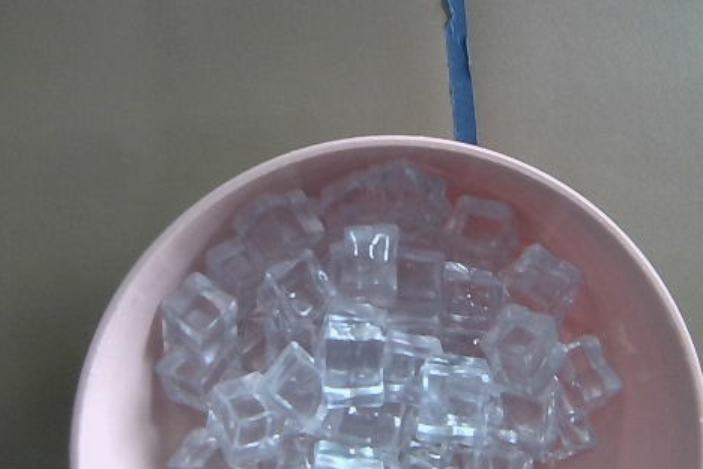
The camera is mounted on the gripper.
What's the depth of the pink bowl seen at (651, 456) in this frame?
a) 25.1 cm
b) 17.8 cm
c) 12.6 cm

a)

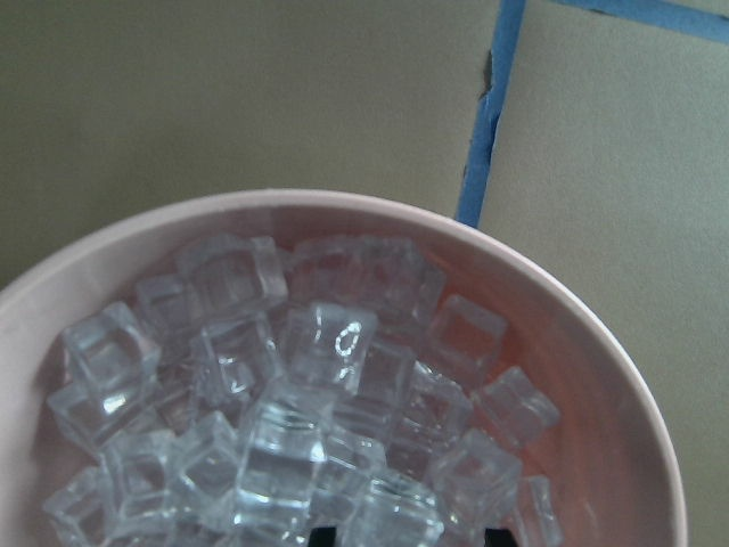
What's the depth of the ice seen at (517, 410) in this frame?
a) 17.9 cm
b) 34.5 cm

a)

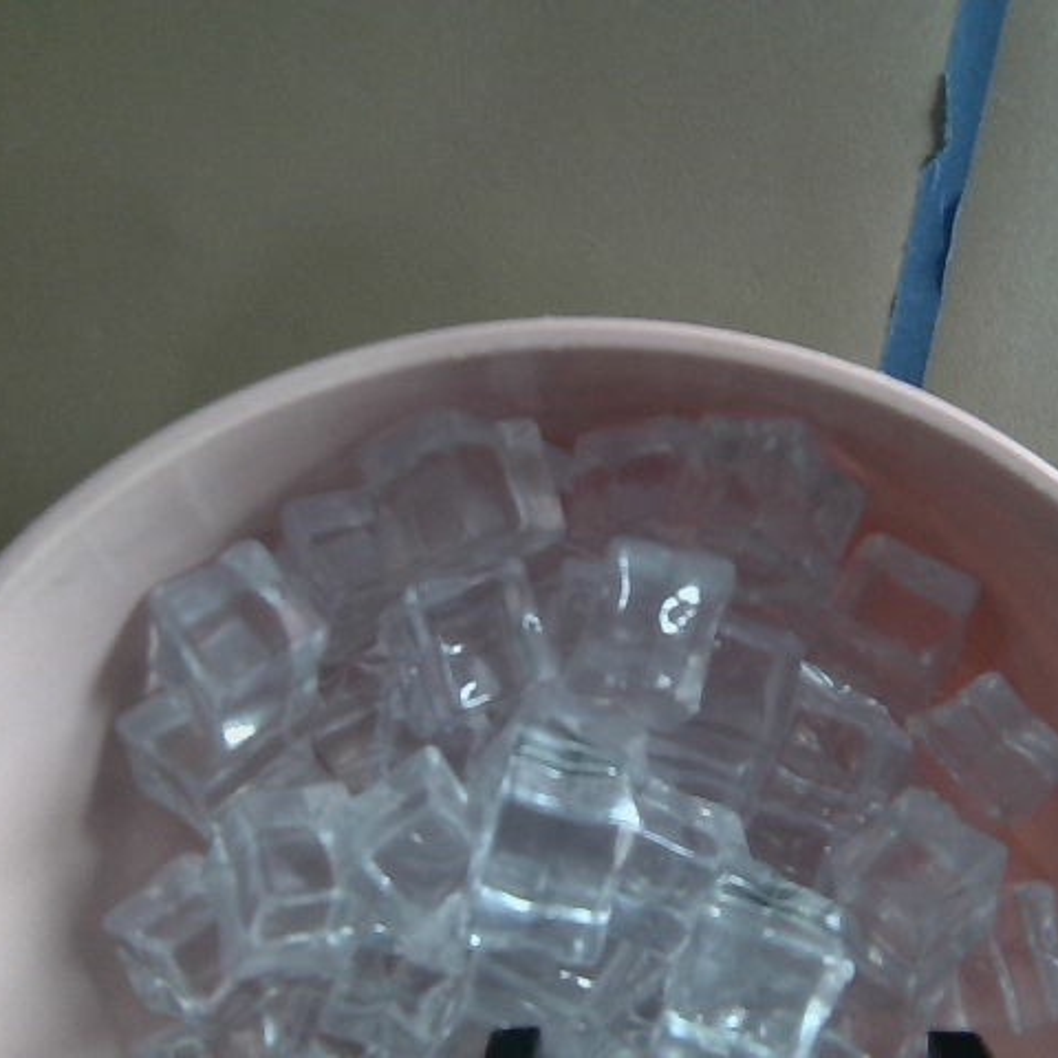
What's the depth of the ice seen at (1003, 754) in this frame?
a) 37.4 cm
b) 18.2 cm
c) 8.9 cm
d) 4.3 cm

b)

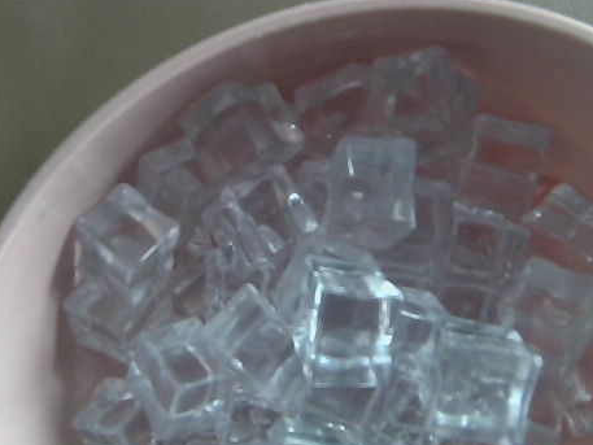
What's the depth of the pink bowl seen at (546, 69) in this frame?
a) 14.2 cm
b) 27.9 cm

a)

